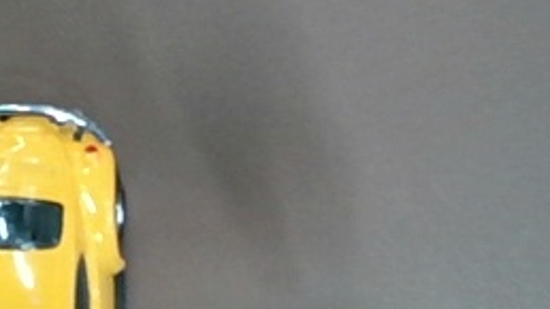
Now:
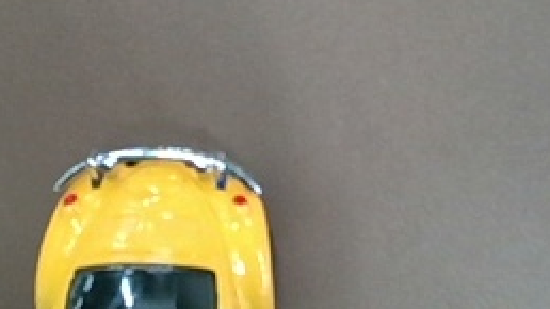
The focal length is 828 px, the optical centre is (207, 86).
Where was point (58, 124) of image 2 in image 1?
[10, 76]
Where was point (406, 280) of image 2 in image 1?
[295, 230]
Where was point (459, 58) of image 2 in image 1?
[353, 47]
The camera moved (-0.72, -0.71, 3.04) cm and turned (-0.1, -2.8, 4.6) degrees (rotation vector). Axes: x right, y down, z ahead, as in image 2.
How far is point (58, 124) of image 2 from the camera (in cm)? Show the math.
Same point in image 1: (10, 76)
Lens distortion: small
With the camera's turn undone = (10, 76) rotated by (0.1, 2.8, -4.6) degrees = (52, 89)
Shift in y = 89 - 124 = -35 px
Pixels from centre = 89 - 86 = 3 px
Depth = (focal length * move down - pixels from centre * move ahead) / shift = (828 * (-0.71) - 3 * 3.04) / (-35) = (-587.88 - 9.12) / (-35) = -597 / (-35) = 17.1 cm
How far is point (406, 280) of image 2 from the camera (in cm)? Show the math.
Same point in image 1: (295, 230)
Lens distortion: small
With the camera's turn undone = (295, 230) rotated by (0.1, 2.8, -4.6) degrees = (347, 220)
Shift in y = 220 - 280 = -60 px
Pixels from centre = 220 - 86 = 134 px
Depth = (focal length * move down - pixels from centre * move ahead) / shift = (828 * (-0.71) - 134 * 3.04) / (-60) = (-587.88 - 407.36) / (-60) = -995.24 / (-60) = 16.6 cm
